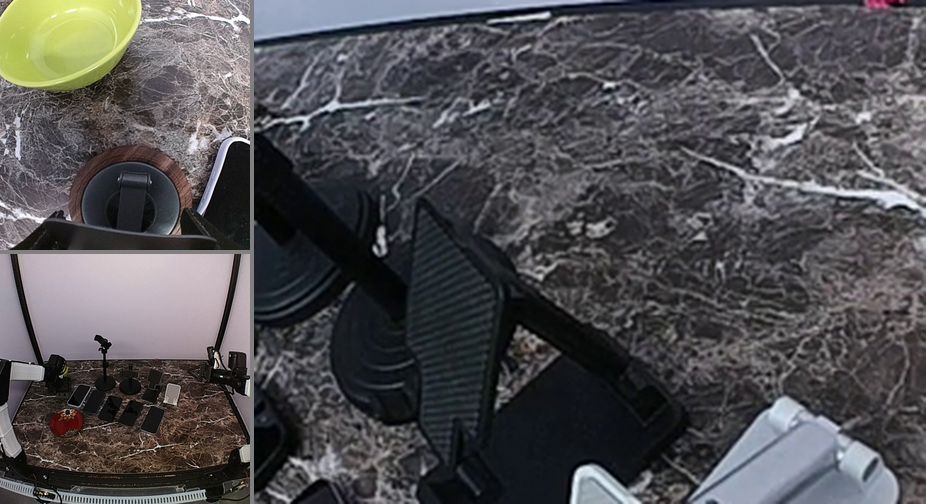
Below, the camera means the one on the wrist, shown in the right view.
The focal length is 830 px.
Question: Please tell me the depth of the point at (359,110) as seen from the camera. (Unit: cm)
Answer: Roughly 60.3 cm from the viewpoint.

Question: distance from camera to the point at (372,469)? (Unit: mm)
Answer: 390 mm.

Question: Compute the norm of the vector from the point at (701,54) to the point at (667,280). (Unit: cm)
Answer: It's about 15.6 cm.

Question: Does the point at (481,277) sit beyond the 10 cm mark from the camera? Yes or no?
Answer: yes

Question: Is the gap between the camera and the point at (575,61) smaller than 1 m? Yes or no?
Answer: yes

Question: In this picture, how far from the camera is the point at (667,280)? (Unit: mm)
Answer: 384 mm from the camera.

